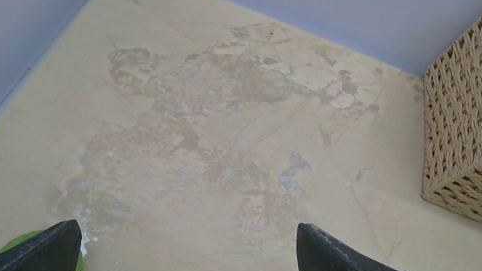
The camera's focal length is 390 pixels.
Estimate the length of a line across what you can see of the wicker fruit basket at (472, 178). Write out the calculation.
Actual size ~ 26.6 cm
Edges: (472, 25), (472, 218)
Size in pixels = 218 - 25 = 193 px
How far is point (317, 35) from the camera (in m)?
0.62
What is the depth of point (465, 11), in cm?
53.2
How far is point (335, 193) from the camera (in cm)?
48.3
